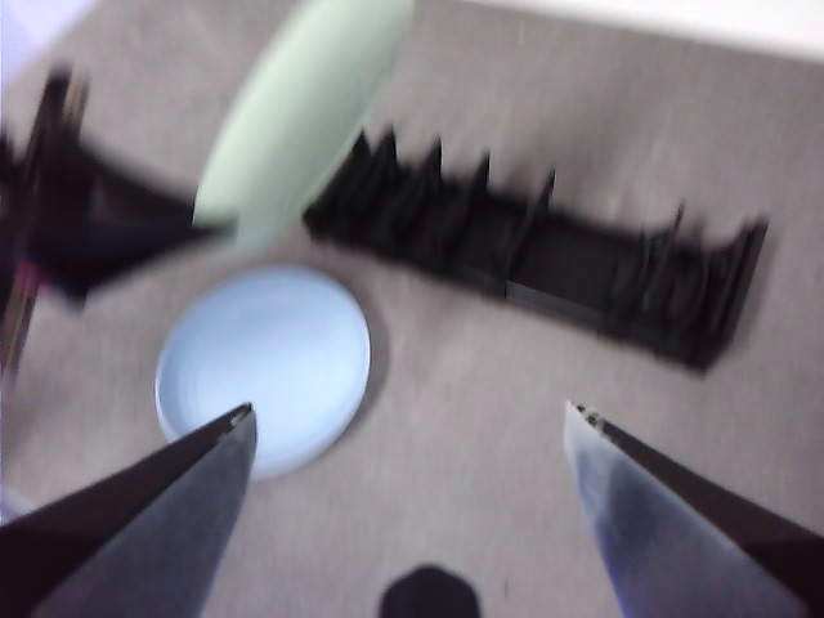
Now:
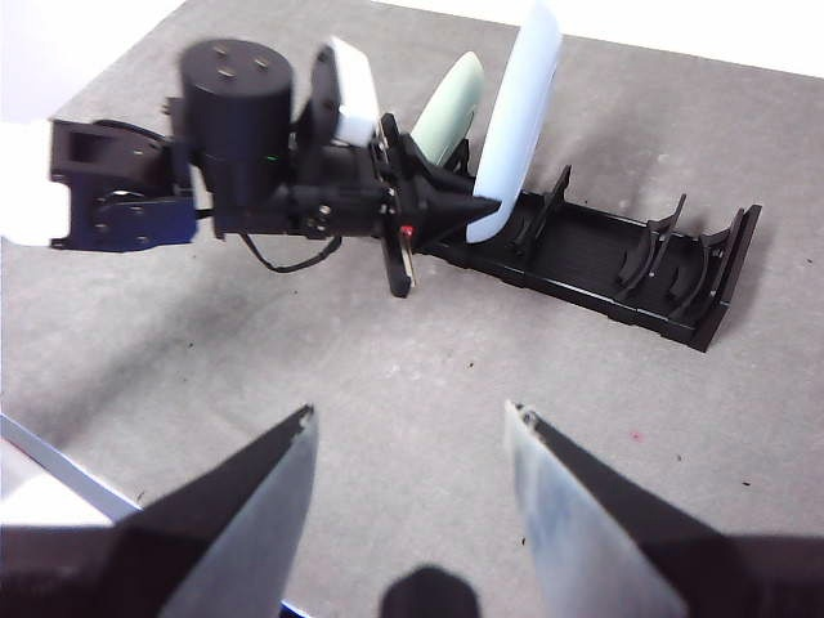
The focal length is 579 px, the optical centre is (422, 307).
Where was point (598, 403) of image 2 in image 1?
hidden
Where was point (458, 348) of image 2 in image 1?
[435, 373]
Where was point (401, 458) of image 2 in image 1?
[373, 502]
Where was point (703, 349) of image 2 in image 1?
[702, 372]
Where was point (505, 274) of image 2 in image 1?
[484, 287]
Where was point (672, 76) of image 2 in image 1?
[666, 59]
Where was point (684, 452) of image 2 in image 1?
hidden
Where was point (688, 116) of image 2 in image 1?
[683, 105]
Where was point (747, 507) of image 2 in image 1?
hidden
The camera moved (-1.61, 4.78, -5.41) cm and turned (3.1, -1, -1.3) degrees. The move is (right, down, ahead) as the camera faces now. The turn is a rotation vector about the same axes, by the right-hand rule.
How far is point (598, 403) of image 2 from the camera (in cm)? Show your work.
Match in image 1: hidden, so can't triangulate
Estimated depth ≈ 52.4 cm
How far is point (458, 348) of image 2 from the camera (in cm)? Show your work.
Match in image 1: (435, 373)
Lens distortion: small
With the camera's turn undone = (435, 373) rotated by (-3.1, 1, 1.3) degrees = (443, 405)
Shift in y = 405 - 348 = 57 px
Pixels from centre = 405 - 307 = 98 px
Depth = (focal length × move down - pixels from centre × move ahead) / shift = (579 × 4.78 - 98 × (-5.41)) / 57 = (2767.62 - (-530.18)) / 57 = 3297.8 / 57 = 57.9 cm
